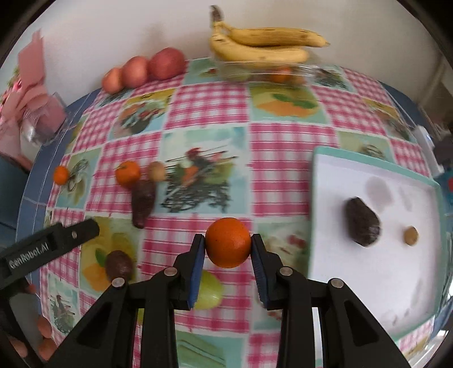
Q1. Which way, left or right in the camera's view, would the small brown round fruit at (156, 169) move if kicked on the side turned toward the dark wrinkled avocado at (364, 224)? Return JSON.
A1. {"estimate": "left"}

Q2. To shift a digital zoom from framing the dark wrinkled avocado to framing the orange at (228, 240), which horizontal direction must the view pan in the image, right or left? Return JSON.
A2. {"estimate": "left"}

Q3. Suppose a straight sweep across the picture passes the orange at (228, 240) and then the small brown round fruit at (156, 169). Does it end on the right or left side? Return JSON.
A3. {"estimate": "left"}

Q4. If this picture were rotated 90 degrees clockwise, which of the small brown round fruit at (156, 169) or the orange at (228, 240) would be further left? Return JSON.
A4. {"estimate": "the orange"}

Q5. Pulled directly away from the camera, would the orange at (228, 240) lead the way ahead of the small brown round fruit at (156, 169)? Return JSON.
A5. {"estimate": "no"}

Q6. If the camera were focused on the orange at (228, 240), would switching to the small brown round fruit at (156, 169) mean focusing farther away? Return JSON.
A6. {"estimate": "yes"}

